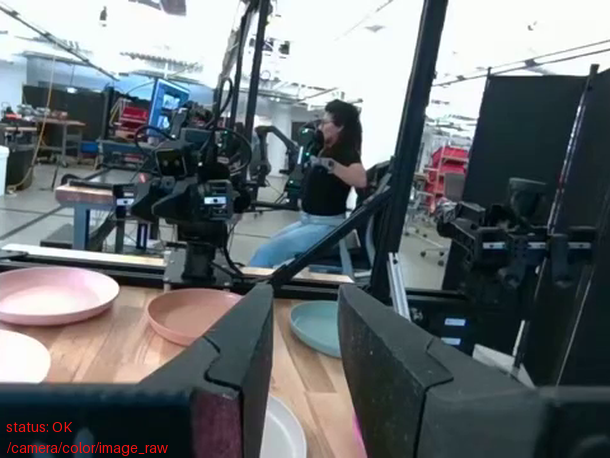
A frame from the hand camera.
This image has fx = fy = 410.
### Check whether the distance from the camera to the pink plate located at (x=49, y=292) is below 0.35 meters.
no

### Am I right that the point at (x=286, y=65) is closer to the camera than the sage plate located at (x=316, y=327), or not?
no

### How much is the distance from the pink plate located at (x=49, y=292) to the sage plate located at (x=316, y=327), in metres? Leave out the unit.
0.44

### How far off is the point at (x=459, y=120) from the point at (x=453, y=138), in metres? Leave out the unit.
0.23

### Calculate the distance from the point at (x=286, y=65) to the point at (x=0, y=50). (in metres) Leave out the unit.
3.37

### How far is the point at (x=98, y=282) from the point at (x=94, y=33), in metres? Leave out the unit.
5.09

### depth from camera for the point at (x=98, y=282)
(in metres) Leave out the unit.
0.66

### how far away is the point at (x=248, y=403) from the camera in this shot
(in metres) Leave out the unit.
0.06

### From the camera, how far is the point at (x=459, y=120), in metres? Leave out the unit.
4.29

